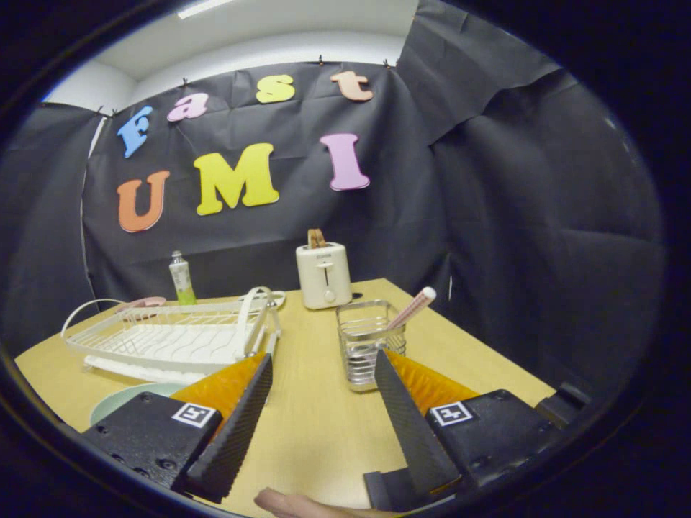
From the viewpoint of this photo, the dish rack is 381mm away.
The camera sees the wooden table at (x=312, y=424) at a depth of 177mm.
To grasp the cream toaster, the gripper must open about 120mm.
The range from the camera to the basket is 220mm.
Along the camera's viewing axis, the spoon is 189mm out.
